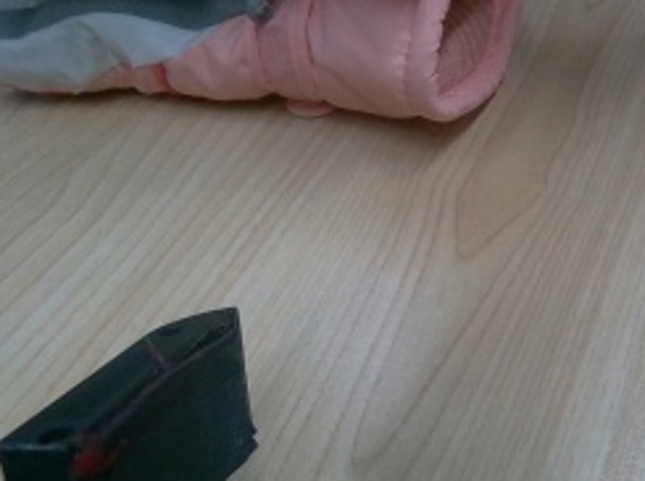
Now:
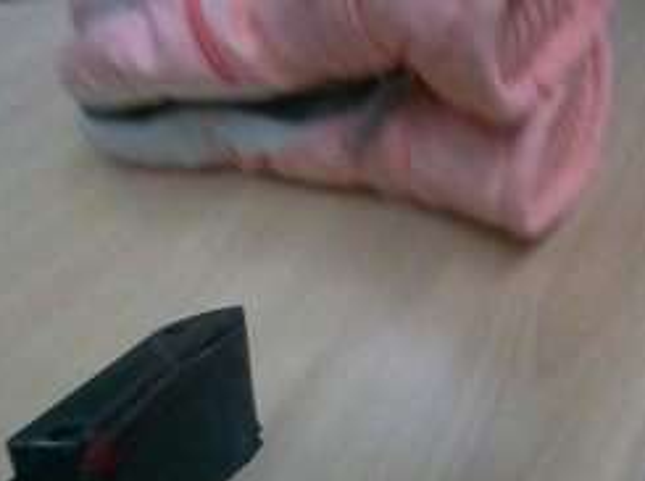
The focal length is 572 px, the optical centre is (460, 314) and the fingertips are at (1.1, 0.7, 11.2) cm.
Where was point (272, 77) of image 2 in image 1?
out of view
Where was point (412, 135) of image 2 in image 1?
[312, 16]
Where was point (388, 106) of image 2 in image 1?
out of view
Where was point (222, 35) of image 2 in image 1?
out of view
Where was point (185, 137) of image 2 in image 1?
[71, 50]
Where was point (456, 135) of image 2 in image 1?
[357, 8]
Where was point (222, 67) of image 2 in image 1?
out of view
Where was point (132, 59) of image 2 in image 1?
out of view
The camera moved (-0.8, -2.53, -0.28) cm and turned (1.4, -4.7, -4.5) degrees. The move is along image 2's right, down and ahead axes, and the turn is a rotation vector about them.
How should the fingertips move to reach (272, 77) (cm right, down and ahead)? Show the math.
Match in image 1: out of view, so can't triangulate
Estimated depth ≈ 17.0 cm
Right of the camera = (x - centre x) × depth / focal length = (272 - 460) × 17.0 / 572 = -5.6 cm
Down from the camera = (y - centre y) × depth / focal length = (77 - 314) × 17.0 / 572 = -7.0 cm
From the fingertips = (right, down, depth) - fingertips = (-5.6, -7.0, 17.0) - (1.1, 0.7, 11.2) = (-6.7, -7.7, 5.8) cm
Would closing now pinch that exact spot? no
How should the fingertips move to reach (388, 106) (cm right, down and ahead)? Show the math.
Match in image 1: out of view, so can't triangulate
Estimated depth ≈ 16.8 cm
Right of the camera = (x - centre x) × depth / focal length = (388 - 460) × 16.8 / 572 = -2.1 cm
Down from the camera = (y - centre y) × depth / focal length = (106 - 314) × 16.8 / 572 = -6.1 cm
From the fingertips = (right, down, depth) - fingertips = (-2.1, -6.1, 16.8) - (1.1, 0.7, 11.2) = (-3.2, -6.8, 5.6) cm
Would closing now pinch that exact spot? no
